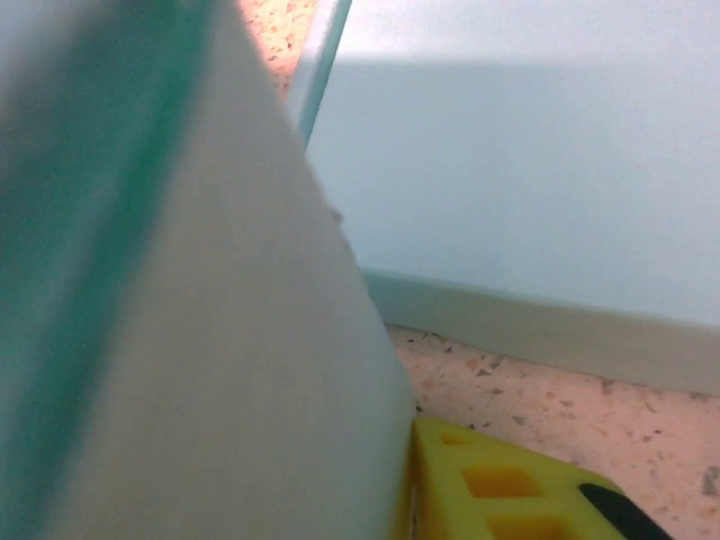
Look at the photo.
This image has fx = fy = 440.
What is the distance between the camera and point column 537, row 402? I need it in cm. 10.0 centimeters
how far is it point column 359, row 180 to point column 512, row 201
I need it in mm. 27 millimeters
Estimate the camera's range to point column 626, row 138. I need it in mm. 72 millimeters
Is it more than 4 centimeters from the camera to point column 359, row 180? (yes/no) yes
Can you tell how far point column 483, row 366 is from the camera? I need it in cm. 10.4 centimeters
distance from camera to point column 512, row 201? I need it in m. 0.073 meters
